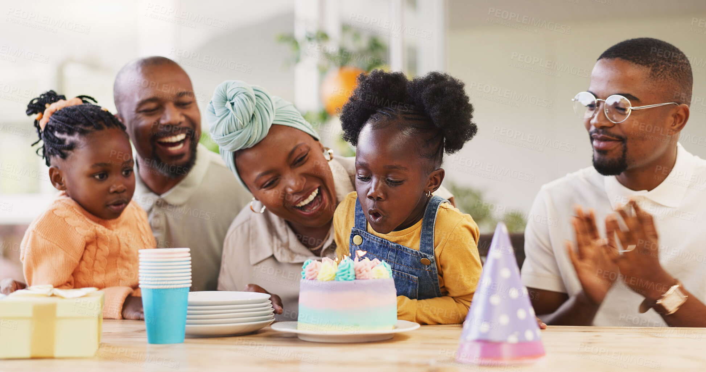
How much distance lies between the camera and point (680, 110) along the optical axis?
7.00 ft

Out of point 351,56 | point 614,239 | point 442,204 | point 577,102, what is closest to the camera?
point 442,204

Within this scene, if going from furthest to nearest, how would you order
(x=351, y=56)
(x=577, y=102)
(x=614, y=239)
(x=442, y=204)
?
(x=351, y=56) > (x=577, y=102) > (x=614, y=239) > (x=442, y=204)

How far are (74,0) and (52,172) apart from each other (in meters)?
3.71

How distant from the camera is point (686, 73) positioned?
2.16m

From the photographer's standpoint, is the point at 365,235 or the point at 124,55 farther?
the point at 124,55

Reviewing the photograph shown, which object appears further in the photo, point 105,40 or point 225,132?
point 105,40

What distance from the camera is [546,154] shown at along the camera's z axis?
5.07 m

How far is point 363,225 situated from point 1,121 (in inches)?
172

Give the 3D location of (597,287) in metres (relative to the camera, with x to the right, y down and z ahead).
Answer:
(0.82, 0.34, 1.91)

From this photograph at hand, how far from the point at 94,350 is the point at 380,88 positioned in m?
1.00

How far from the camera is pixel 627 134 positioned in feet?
6.95

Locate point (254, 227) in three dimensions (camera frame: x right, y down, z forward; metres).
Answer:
(-0.38, 0.16, 2.18)

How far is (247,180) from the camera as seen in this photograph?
198 cm

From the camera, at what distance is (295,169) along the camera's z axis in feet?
6.35

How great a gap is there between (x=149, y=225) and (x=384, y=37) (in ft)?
11.1

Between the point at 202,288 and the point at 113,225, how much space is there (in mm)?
529

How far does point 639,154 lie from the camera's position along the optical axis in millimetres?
2135

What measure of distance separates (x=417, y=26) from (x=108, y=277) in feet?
13.7

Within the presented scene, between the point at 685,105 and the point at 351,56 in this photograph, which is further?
the point at 351,56

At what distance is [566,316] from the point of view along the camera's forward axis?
6.95 feet

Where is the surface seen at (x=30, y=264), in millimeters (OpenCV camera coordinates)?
(-982, 241, 1720)

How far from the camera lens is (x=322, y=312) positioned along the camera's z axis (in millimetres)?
1235
